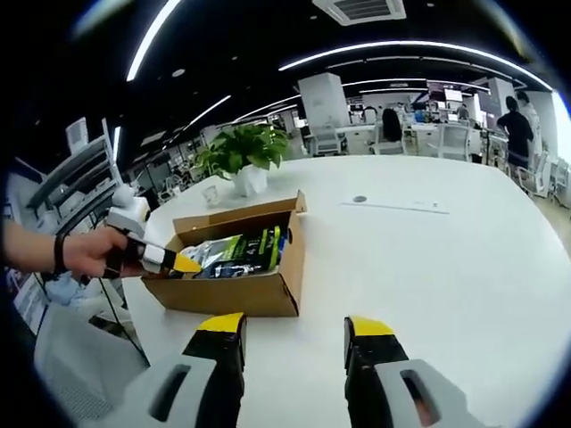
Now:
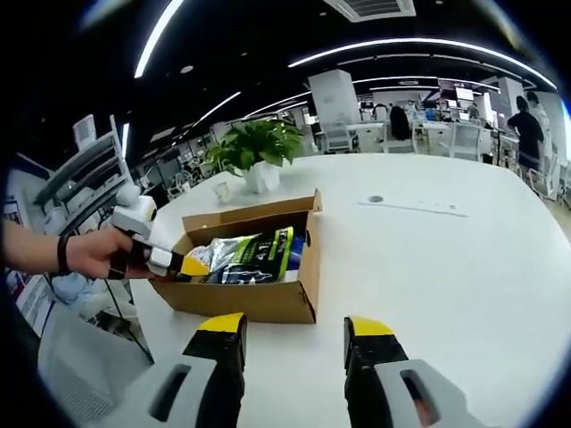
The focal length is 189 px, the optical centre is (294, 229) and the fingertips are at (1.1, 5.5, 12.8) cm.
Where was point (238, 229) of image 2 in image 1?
[226, 230]
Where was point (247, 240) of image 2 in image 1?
[236, 239]
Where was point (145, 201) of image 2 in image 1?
[140, 201]
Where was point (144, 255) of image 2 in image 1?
[139, 252]
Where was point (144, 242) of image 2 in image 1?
[138, 239]
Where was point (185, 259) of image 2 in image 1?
[177, 256]
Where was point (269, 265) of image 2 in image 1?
[260, 259]
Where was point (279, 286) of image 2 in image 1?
[264, 279]
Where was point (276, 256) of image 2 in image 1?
[265, 251]
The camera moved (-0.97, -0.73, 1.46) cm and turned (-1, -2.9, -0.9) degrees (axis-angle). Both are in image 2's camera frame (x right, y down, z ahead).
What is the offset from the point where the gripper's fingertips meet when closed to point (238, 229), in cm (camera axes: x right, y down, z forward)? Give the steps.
Match in image 1: (226, 230)
Lens distortion: small
Without the rotation = (226, 230) rotated by (1, 2.9, 0.9) degrees = (237, 226)
Disparity in y = 226 - 229 = -3 px, too small to triangulate
Estimated depth ≈ 34.9 cm
Right of the camera ≈ -10.7 cm
Down from the camera ≈ -0.1 cm
From the fingertips = (right, down, depth) - fingertips = (-10.7, -0.1, 34.9) - (1.1, 5.5, 12.8) = (-11.8, -5.6, 22.1) cm
Between the fingers? no
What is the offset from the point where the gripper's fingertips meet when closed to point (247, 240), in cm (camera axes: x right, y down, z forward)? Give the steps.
Match in image 1: (236, 239)
Lens distortion: small
Without the rotation = (236, 239) rotated by (1, 2.9, 0.9) degrees = (246, 235)
Disparity in y = 235 - 240 = -5 px, too small to triangulate
Estimated depth ≈ 32.4 cm
Right of the camera ≈ -8.3 cm
Down from the camera ≈ 1.8 cm
From the fingertips = (right, down, depth) - fingertips = (-8.3, 1.8, 32.4) - (1.1, 5.5, 12.8) = (-9.4, -3.7, 19.6) cm
Between the fingers? no
